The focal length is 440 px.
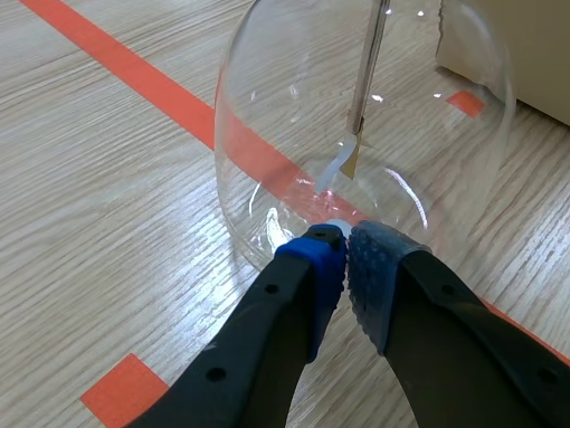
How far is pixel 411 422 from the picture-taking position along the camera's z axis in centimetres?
13.3

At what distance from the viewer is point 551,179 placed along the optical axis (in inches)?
7.89

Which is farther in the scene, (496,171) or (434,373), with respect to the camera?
(496,171)

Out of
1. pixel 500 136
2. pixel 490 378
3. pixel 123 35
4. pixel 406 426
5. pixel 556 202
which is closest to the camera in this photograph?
pixel 490 378

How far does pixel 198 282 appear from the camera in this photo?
167 millimetres

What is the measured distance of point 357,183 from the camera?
195 millimetres

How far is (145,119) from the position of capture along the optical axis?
22.6 centimetres

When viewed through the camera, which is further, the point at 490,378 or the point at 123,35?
the point at 123,35

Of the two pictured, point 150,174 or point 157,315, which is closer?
point 157,315

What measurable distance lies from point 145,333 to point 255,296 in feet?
0.27

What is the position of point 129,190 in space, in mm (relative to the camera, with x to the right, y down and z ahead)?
(-68, -10, 196)

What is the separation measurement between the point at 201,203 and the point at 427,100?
0.14 metres

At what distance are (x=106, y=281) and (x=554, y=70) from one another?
229 mm

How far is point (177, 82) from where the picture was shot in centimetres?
24.6

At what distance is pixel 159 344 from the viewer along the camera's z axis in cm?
15.2

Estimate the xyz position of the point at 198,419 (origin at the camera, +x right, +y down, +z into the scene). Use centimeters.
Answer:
(-1.2, 2.8, 5.9)

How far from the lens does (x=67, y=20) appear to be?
28.6 cm

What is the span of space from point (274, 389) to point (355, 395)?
0.07 metres

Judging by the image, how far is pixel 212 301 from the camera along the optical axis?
162mm

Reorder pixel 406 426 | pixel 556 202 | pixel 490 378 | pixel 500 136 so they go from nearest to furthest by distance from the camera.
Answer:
pixel 490 378 < pixel 406 426 < pixel 556 202 < pixel 500 136

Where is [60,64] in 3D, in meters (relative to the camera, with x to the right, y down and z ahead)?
(-0.126, -0.084, 0.256)

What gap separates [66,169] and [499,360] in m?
0.20

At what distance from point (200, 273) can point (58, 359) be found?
54mm
